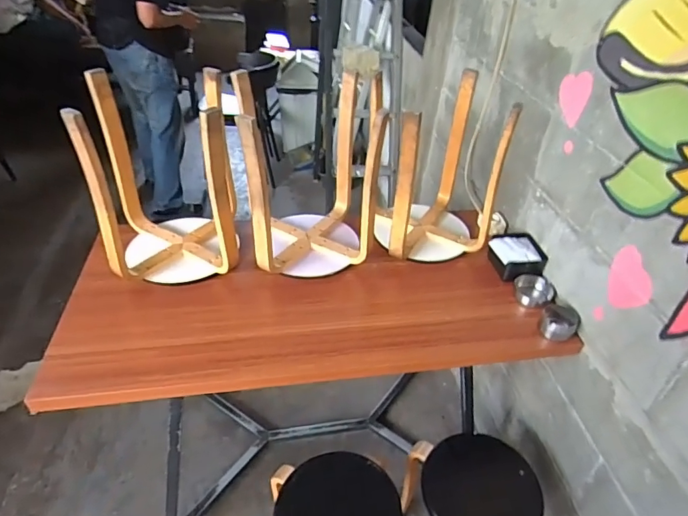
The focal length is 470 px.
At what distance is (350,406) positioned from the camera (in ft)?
5.744

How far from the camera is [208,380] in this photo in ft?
3.244

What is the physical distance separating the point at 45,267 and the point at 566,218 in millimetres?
2274

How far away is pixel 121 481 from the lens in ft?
4.934

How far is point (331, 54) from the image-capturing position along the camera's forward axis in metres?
2.502

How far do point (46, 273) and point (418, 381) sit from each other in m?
1.784

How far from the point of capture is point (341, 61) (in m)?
2.470

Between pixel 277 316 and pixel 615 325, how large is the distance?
76.7 cm

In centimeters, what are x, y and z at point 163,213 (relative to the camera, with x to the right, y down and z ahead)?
(-103.2, -25.3, 272.7)

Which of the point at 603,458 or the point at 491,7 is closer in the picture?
the point at 603,458

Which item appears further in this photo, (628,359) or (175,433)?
(175,433)

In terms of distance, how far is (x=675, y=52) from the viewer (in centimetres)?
84.6

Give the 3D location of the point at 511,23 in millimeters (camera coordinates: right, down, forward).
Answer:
(512, -716, 1405)

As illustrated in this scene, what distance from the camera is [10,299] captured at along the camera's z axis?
7.741 feet

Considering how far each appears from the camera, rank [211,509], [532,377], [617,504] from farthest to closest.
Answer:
1. [211,509]
2. [532,377]
3. [617,504]

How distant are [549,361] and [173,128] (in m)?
2.239

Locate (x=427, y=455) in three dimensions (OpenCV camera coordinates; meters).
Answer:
(0.213, 0.505, 1.190)

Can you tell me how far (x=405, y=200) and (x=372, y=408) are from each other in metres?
0.923

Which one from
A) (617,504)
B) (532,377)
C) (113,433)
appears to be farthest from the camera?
(113,433)

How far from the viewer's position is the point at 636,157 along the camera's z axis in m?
0.923

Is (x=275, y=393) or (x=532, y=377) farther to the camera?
(x=275, y=393)

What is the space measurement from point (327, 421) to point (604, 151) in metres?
1.264

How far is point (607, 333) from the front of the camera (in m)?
1.022
